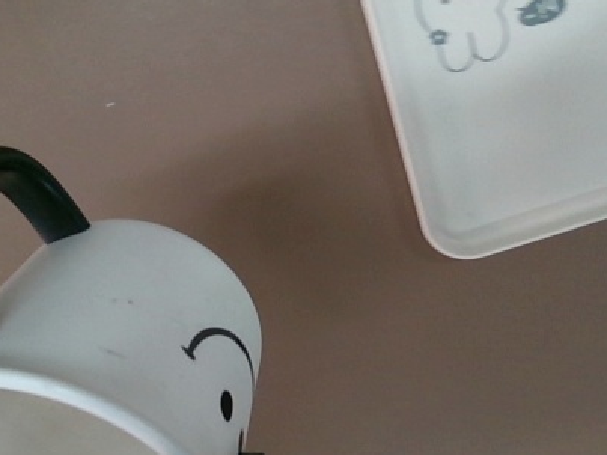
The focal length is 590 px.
Operator: Is the rabbit drawing near [466, 2] nearer to the camera than the cup near [80, 350], or the other way round?
Robot: The nearer one is the cup.
Operator: Tell me the distance from the viewpoint to point [23, 282]. I need it in centimeters.
Robot: Approximately 14.1 cm.
Operator: Point [0, 409] is how far from the camera (centimeters)?
Robot: Maybe 16.9 cm.
Operator: How distant is the cup near [80, 350] from the rabbit drawing near [466, 2] (centimeters)?
Robot: Roughly 32.5 cm.
